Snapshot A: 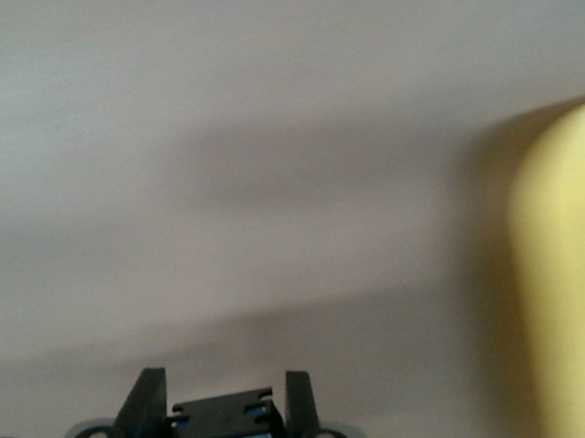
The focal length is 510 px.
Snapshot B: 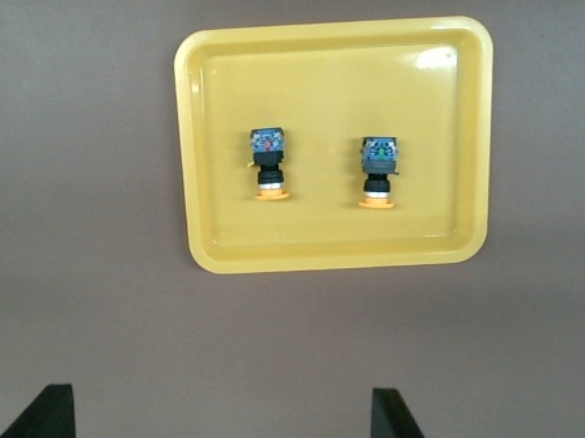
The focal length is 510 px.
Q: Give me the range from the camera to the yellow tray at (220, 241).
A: 0.594 metres
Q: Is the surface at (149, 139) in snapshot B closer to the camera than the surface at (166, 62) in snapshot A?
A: No
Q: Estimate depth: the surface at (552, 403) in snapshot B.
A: 0.651 metres
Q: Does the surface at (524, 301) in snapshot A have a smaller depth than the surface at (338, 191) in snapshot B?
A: Yes
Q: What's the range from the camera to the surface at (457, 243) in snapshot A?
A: 0.202 metres
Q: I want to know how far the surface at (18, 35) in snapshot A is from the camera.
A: 0.175 metres
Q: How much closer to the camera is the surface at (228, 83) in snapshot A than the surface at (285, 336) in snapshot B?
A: 0.433 metres
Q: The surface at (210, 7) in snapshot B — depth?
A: 0.538 metres
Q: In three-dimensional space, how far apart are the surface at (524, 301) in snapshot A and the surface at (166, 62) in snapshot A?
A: 0.168 metres
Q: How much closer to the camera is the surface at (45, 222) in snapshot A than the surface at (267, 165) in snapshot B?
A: 0.366 metres
